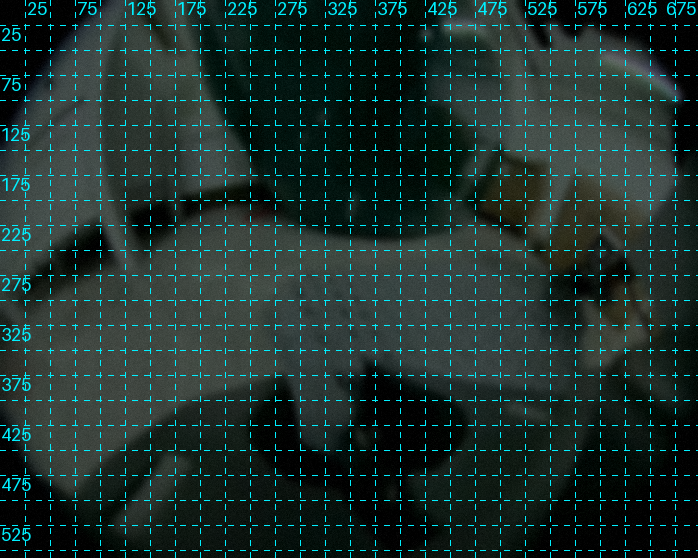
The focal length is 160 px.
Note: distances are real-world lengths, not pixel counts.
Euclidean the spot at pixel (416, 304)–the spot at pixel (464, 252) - 13.7 in
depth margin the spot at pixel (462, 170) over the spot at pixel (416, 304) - 5.5 in
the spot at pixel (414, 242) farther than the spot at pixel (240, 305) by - 8.4 in
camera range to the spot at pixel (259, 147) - 10.2 in
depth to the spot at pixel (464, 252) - 15.8 in
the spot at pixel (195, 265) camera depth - 10.0 in
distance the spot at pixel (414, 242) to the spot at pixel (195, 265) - 19.7 in
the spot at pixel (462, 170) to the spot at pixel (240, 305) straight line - 21.5 in
